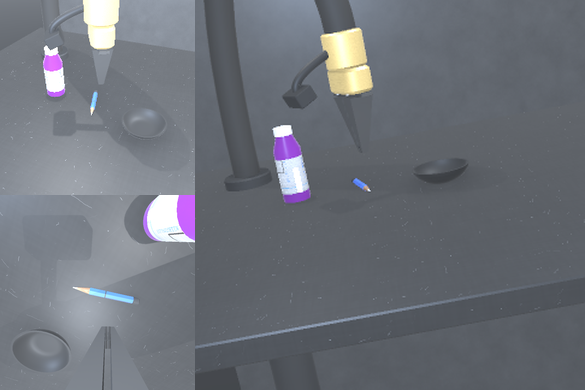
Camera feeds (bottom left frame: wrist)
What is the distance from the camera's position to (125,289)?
0.552ft

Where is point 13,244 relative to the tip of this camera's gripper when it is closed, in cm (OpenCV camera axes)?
(-11.2, -9.8, 3.1)

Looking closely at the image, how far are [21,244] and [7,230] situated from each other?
2.0 centimetres

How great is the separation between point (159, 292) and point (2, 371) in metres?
0.330

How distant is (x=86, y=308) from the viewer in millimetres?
186

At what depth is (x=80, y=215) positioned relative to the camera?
138 mm

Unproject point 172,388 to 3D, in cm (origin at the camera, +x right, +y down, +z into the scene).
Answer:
(16.1, 20.6, 24.9)

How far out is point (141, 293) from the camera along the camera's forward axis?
169 millimetres

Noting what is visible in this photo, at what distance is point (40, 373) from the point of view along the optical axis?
0.254 m

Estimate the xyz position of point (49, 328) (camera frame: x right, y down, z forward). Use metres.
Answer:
(-0.078, 0.058, 0.206)

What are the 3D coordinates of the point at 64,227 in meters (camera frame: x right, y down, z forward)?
(-0.037, -0.075, 0.144)

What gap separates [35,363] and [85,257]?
0.657 ft

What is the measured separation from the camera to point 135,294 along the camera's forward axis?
170 millimetres

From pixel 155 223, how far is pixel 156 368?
251 millimetres

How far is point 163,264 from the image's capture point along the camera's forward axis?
151mm

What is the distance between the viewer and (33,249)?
158mm

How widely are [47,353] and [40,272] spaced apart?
14.7 cm

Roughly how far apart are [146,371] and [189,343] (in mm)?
99

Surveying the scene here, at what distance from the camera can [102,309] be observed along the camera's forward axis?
18.4 cm
